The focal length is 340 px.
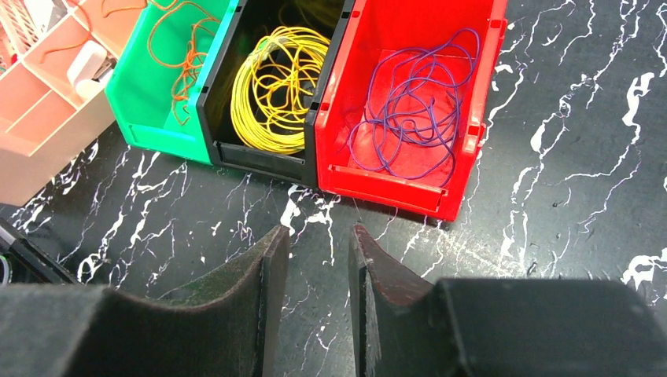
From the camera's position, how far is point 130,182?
0.411 meters

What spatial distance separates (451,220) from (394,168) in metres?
0.077

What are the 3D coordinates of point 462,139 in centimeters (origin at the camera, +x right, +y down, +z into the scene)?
(9.1, -3.7, 23.9)

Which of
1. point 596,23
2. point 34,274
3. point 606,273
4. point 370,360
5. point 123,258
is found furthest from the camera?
point 34,274

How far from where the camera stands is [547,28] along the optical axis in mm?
323

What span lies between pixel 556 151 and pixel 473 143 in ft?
0.366

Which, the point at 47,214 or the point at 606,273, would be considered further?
the point at 47,214

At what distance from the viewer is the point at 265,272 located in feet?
0.337

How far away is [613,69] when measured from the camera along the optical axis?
0.973ft

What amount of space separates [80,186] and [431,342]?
20.29 inches

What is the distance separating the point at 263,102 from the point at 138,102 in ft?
0.472

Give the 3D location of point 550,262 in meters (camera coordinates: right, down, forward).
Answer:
(0.173, 0.056, 0.270)

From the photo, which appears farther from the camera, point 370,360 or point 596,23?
point 596,23

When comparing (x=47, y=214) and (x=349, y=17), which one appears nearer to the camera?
(x=349, y=17)

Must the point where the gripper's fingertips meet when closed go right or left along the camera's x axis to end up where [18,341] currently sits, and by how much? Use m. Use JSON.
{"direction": "left", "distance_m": 0.020}

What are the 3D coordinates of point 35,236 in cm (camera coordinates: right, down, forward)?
(-38.2, 5.7, 43.1)

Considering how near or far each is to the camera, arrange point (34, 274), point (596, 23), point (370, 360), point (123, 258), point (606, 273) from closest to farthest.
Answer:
point (370, 360) → point (606, 273) → point (596, 23) → point (123, 258) → point (34, 274)

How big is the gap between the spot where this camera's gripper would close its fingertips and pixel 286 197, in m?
0.204

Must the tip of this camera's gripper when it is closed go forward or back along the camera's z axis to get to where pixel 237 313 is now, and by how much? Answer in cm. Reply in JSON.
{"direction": "back", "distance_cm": 7.5}

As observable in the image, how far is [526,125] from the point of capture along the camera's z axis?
0.996 ft

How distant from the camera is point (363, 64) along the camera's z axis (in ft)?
1.037

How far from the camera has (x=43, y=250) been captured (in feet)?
1.380

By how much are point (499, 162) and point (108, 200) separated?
43.9 cm

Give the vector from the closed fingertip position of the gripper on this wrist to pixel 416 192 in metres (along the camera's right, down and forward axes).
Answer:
(0.073, -0.017, 0.122)

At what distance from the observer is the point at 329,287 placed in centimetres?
31.2

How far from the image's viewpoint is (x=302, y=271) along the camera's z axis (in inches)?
12.73

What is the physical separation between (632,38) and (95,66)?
56.1 cm
